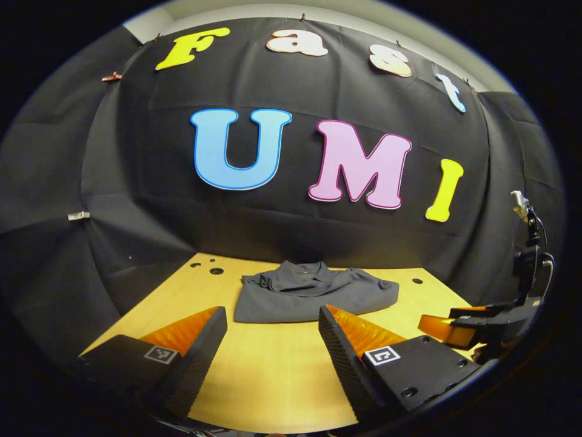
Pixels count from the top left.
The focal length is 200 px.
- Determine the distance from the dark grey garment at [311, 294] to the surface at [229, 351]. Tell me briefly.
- Just about 33.7 cm.
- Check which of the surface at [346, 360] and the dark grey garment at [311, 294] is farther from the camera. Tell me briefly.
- The dark grey garment at [311, 294] lies farther out.
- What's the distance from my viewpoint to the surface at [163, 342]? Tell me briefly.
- It's roughly 7.4 cm from the lens.
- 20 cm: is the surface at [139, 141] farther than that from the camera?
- yes
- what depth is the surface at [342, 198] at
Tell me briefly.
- Its depth is about 65.1 cm.
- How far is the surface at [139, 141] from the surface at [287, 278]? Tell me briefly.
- I get 84.6 cm.
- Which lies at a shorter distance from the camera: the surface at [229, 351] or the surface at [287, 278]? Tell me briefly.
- The surface at [229, 351] is closer to the camera.
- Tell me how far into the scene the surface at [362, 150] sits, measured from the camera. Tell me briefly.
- It's 58.8 cm away.
